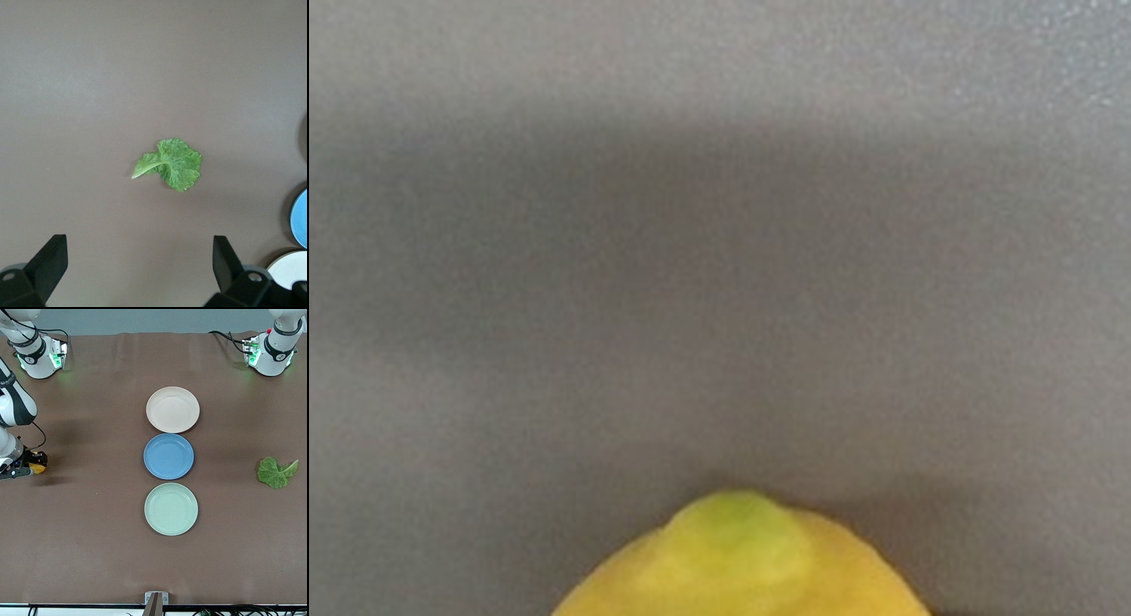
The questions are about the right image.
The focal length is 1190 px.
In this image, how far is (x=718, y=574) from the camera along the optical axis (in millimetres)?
142

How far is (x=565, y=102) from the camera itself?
0.547 ft

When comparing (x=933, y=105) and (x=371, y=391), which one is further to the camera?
(x=371, y=391)

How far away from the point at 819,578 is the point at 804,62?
0.223ft

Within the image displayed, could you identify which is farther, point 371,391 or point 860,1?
point 371,391

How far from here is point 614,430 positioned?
0.174 metres

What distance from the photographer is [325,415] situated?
181mm

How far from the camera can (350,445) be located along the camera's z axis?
18.1cm

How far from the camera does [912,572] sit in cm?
17.1

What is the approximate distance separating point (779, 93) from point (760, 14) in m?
0.011

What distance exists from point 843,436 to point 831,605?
3.3 centimetres

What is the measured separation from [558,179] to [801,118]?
0.115ft

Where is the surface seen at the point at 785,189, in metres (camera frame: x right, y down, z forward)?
(0.009, -0.017, 0.164)

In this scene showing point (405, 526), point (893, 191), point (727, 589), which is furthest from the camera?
point (405, 526)

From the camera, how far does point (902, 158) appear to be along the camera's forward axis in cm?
16.1

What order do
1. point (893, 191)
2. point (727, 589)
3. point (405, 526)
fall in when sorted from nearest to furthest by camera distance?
point (727, 589) → point (893, 191) → point (405, 526)

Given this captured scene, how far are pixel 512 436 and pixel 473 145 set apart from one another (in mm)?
42

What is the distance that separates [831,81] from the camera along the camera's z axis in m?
0.160

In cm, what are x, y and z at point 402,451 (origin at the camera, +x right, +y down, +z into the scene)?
(-4.6, 2.1, 18.0)

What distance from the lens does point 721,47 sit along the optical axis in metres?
0.162

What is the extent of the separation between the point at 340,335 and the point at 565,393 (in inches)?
1.34

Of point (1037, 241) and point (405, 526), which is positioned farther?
point (405, 526)

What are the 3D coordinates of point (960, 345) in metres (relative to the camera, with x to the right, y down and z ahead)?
(0.034, 0.005, 0.164)
